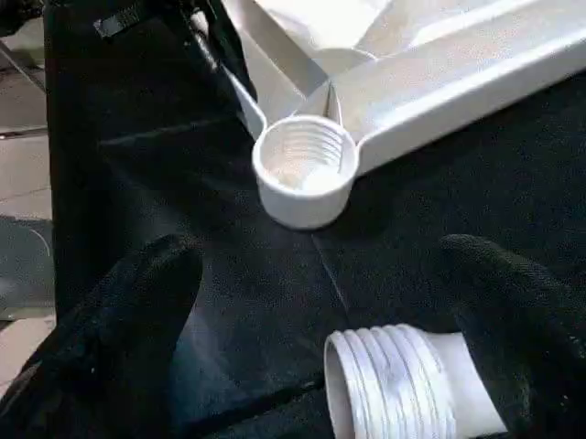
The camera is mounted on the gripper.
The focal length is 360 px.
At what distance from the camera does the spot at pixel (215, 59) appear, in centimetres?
26.4 cm.

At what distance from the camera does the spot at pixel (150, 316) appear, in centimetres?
7.3 cm.

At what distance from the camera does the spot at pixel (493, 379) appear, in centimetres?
7.5 cm.

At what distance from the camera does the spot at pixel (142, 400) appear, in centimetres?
7.1 cm.

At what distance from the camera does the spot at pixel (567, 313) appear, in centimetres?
6.0 cm.

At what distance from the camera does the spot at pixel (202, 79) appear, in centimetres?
31.6 cm.

